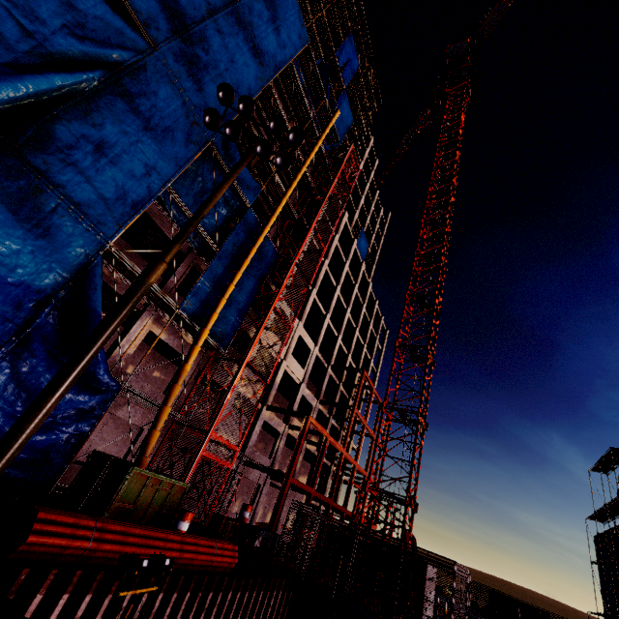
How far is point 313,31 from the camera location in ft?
110

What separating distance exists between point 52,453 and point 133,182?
10.4 metres

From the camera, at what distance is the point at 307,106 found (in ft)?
80.9

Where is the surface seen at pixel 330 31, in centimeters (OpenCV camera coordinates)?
(266, -3552, 3953)

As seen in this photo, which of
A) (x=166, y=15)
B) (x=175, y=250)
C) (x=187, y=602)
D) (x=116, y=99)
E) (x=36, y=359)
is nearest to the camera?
(x=175, y=250)

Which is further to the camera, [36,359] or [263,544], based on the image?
[263,544]

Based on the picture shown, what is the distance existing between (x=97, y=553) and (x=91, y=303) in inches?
308

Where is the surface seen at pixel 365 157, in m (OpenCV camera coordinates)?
(9.44, -25.87, 52.56)

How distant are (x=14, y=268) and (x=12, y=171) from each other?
9.66ft

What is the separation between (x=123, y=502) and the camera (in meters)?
9.73

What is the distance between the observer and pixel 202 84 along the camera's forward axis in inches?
614

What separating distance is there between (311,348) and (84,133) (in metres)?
23.0

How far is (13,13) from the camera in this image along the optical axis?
9.18m

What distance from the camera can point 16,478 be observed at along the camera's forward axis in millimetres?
9555

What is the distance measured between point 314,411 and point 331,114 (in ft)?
92.1

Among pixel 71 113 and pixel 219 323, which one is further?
pixel 219 323

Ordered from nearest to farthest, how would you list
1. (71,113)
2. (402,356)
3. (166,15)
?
(71,113) < (166,15) < (402,356)

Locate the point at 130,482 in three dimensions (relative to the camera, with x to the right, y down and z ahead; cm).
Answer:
(-572, 550, 986)

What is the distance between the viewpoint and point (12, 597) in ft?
16.5

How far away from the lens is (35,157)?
32.6 ft

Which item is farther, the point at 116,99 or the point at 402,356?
the point at 402,356

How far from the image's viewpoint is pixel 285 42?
21781mm

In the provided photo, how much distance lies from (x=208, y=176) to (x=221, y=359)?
9.97 meters
